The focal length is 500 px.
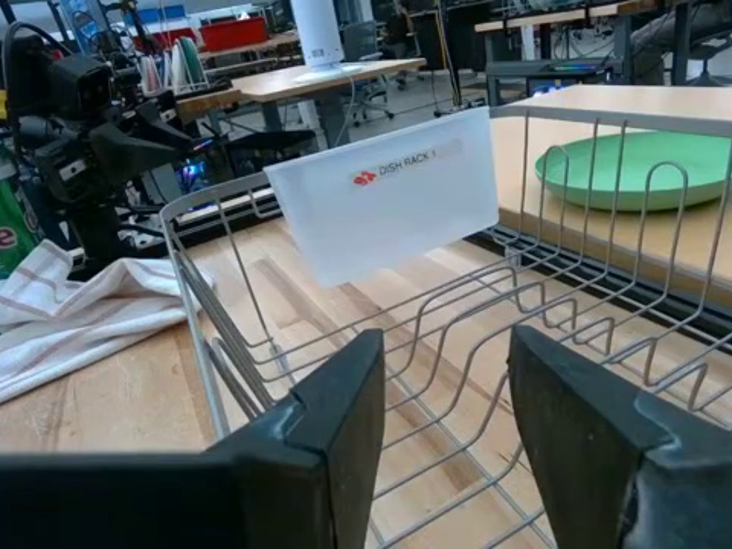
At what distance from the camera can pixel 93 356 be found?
493 millimetres

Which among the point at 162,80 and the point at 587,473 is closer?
the point at 587,473

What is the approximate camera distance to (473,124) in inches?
16.76

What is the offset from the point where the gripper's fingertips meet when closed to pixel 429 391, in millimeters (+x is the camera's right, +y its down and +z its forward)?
(28, 64, 245)

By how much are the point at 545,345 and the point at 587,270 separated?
40.3 cm

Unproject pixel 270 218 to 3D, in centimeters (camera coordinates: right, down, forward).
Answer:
(-14.9, -8.8, 79.5)

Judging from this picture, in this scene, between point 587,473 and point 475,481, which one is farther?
point 475,481

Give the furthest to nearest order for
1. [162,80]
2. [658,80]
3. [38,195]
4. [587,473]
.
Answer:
[658,80] → [162,80] → [38,195] → [587,473]

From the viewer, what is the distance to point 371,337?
101 mm

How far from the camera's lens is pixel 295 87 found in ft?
7.868

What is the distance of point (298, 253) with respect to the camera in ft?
2.085

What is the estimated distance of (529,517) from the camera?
0.790ft

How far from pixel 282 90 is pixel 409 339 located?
2230 millimetres

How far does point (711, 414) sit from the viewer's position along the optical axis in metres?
0.275

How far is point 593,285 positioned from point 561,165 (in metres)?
0.323

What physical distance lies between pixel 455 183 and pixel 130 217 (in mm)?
560

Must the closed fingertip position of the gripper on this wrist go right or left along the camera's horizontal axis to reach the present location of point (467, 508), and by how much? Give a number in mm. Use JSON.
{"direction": "right", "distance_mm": 36}

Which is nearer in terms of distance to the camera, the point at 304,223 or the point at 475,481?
the point at 475,481

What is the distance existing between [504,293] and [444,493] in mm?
210

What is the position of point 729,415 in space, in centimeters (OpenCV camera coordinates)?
(21.1, 8.2, 26.9)

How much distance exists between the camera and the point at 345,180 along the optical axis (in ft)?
1.271

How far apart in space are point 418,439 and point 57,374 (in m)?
0.363

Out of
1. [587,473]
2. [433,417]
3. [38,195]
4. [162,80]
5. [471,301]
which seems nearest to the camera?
[587,473]

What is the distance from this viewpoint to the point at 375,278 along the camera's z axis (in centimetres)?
52.7

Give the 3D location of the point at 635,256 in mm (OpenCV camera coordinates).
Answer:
(274, -18, 483)

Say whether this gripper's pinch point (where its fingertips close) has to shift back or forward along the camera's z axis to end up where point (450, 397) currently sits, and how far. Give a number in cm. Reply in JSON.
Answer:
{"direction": "forward", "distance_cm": 23.5}

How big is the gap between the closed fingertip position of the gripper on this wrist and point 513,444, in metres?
0.213
